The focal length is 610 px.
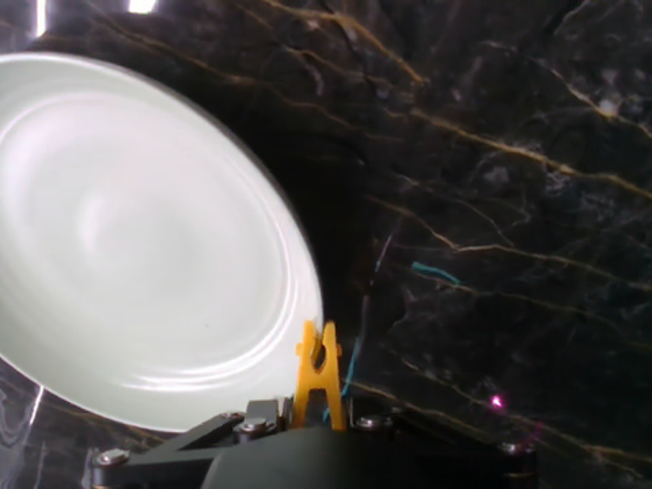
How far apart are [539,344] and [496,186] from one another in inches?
3.19

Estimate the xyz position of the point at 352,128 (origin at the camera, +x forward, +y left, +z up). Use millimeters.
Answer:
(237, -10, 45)

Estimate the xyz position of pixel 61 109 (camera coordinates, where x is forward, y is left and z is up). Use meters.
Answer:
(0.260, 0.111, 0.057)

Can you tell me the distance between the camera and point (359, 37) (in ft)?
0.711

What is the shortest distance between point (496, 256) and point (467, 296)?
2.5cm

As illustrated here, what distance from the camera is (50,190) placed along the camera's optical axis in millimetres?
289

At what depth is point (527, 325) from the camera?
26.8cm

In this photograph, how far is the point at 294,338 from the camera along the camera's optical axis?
0.296 metres

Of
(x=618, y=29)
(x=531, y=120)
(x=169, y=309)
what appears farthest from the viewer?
(x=169, y=309)

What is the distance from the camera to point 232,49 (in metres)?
0.231

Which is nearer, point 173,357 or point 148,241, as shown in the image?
point 148,241

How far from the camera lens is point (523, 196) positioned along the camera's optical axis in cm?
23.5

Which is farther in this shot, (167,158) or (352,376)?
(352,376)

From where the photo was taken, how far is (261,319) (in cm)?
30.1

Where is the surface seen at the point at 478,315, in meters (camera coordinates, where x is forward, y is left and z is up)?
(0.272, -0.068, -0.032)

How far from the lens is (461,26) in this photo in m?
0.206

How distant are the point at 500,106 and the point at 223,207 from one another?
12.3 centimetres

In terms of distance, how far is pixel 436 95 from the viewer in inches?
8.71

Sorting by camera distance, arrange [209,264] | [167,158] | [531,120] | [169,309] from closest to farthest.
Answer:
[531,120], [167,158], [209,264], [169,309]

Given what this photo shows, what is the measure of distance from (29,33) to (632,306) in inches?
10.56

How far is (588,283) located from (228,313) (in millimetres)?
165

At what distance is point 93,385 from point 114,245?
89 mm

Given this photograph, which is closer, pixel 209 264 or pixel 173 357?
pixel 209 264
